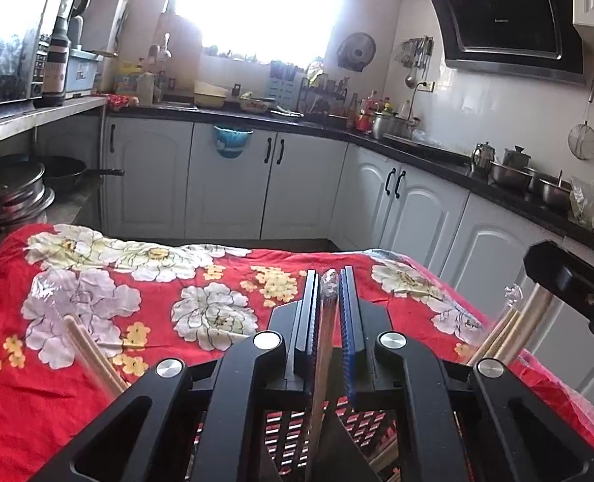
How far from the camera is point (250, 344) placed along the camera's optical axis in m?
0.081

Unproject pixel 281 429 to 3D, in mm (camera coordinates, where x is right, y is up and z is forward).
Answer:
(-12, -118, 170)

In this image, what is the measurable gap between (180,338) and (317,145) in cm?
141.2

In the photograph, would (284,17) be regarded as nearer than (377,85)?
Yes

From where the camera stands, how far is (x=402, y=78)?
1.927m

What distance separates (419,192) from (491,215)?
0.361 metres

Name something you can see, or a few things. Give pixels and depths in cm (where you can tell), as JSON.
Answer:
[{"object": "wrapped chopstick", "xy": [322, 372]}, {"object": "red floral cloth", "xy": [110, 334], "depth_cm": 30.3}]

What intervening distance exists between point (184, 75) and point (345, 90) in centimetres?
108.4

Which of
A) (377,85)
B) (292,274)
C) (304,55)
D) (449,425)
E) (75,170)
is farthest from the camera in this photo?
(377,85)

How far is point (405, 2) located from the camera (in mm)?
1805

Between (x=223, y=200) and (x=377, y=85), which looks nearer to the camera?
(x=223, y=200)

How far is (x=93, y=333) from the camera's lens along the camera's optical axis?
0.295 m

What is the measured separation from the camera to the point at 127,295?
0.355 metres

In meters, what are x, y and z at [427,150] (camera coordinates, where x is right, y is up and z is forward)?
(0.580, 0.399, 1.264)

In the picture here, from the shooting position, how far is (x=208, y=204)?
151.6cm

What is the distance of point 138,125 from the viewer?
3.962 ft

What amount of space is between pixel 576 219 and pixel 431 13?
1836 mm

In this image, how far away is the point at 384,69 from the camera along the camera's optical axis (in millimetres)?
2039
